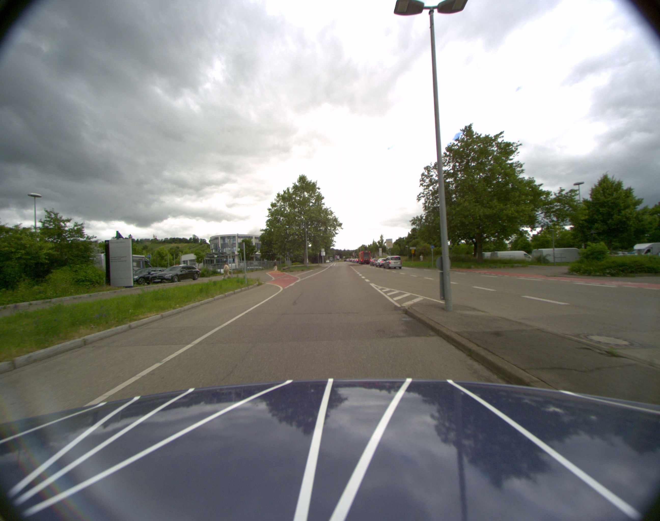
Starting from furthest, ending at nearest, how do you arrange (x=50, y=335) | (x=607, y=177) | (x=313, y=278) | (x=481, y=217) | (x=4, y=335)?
(x=607, y=177), (x=481, y=217), (x=313, y=278), (x=4, y=335), (x=50, y=335)

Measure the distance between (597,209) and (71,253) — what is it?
48.9 metres

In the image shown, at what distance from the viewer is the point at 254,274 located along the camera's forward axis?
3030cm

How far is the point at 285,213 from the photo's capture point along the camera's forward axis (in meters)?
40.1

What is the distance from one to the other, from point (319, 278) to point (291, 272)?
10.5 meters

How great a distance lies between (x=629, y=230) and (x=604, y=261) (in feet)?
62.7

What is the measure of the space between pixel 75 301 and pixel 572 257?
48.1 m

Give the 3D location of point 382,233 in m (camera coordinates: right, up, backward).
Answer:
(13.46, 7.71, -60.88)

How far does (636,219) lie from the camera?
25480mm

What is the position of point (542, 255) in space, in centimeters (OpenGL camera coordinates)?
(2749, 95, -3012)

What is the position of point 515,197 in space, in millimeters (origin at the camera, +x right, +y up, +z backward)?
(18290, 6546, -23054)

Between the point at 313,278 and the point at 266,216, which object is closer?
the point at 313,278

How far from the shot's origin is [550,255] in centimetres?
3000

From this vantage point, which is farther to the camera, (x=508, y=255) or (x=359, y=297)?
(x=508, y=255)

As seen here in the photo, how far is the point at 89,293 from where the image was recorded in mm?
11995

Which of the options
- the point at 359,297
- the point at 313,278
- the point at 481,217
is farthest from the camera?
the point at 481,217

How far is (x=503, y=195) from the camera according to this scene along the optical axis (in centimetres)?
2552

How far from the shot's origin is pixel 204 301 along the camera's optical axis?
31.4ft

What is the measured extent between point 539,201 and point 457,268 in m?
10.5

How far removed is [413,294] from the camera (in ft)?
34.7

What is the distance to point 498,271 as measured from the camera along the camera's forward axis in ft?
71.7

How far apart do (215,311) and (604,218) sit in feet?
135
